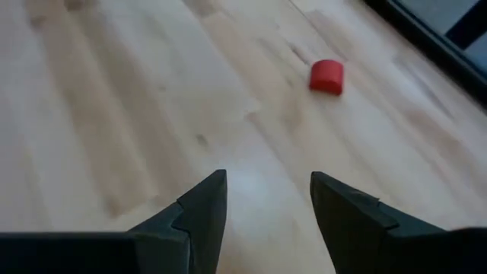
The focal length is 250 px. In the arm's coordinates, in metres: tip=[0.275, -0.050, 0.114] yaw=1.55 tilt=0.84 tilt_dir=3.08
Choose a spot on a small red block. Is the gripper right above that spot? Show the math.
Small red block: pixel (327, 69)
Going straight down, the gripper lands at: (253, 224)
Offset right in the image ≈ 0.083 m
Offset up in the image ≈ 0.162 m
Image right, in the arm's axes = (cos(yaw), sin(yaw)) = (cos(1.55), sin(1.55)) = (0.021, 1.000)
Image up, in the arm's axes = (-sin(yaw), cos(yaw)) = (-1.000, 0.021)
Move = offset right * image right + offset up * image up = 0.083 * (0.021, 1.000) + 0.162 * (-1.000, 0.021) = (-0.160, 0.086) m
New position = tip + move = (0.275, -0.050) + (-0.160, 0.086) = (0.115, 0.036) m
Length of the move = sqrt((-0.160)^2 + 0.086^2) = 0.182 m
Lined up (within 0.02 m)? 0.182 >= 0.02, so no
